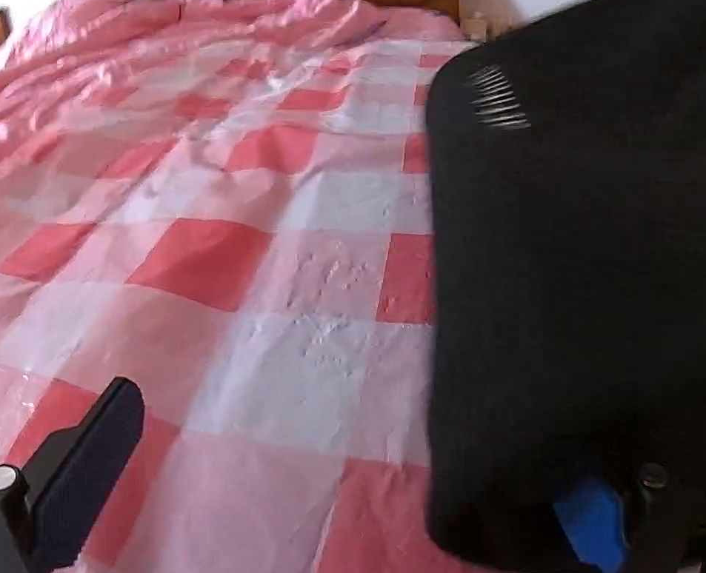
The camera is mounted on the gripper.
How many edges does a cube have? A cube has twelve edges.
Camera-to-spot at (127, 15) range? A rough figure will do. approx. 975mm
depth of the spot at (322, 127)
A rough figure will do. approx. 304mm
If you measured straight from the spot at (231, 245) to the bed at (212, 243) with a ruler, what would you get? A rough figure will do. approx. 10mm
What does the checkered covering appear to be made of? The checkered covering appears to be made of thin, wrinkled fabric or a similar flexible sheet material.
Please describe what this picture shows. The picture shows a red, pink and white checkered covering spread over what appears to be a bed, with a large black object on the right and parts of a gripper visible at the lower edges.
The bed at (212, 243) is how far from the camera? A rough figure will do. approx. 209mm
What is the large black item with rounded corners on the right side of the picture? It is a dark, flat-looking object bearing a small patch of light-coloured stripes near its upper corner, although its exact identity is unclear.
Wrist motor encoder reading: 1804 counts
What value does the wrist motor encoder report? The wrist motor encoder reports 1804 counts.
